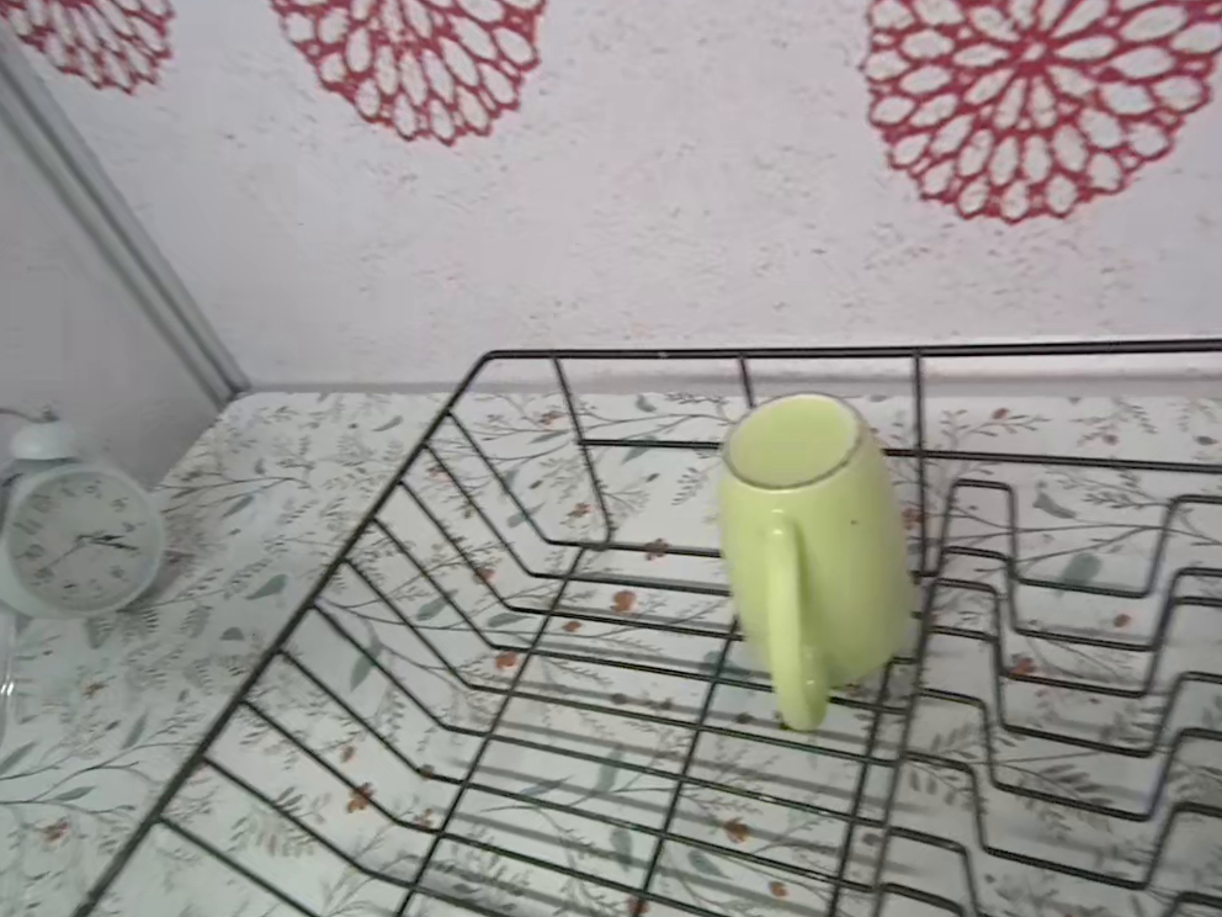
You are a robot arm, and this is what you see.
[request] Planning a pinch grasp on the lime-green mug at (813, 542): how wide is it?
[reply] approx. 0.079 meters
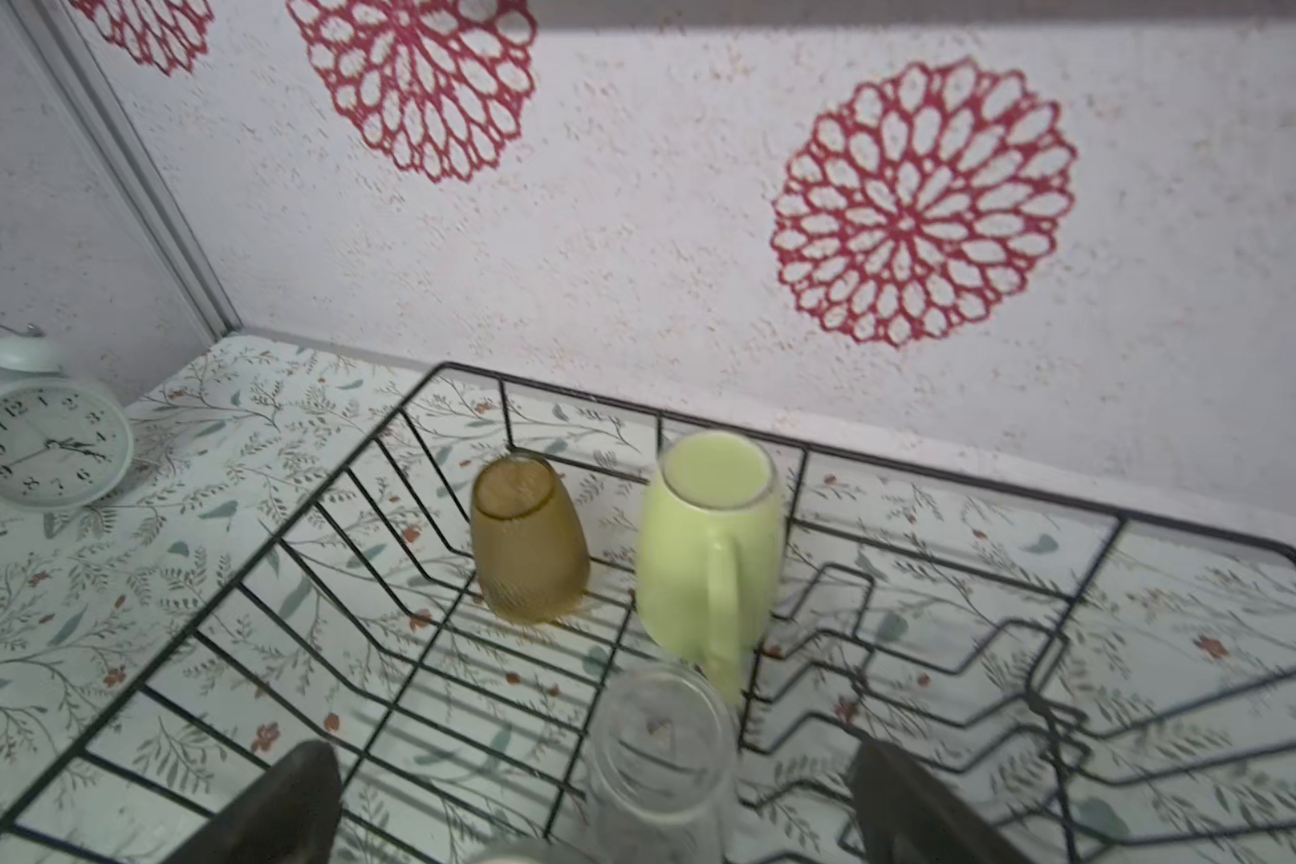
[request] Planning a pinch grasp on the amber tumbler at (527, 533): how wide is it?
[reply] approx. 0.064 meters
